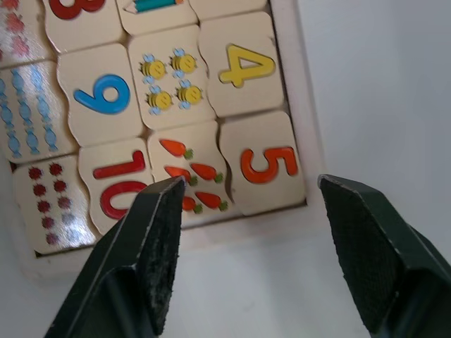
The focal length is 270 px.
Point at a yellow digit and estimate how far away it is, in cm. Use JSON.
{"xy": [263, 68], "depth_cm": 10.3}
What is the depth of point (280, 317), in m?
0.118
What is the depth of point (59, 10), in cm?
10.0
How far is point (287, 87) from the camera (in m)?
0.105
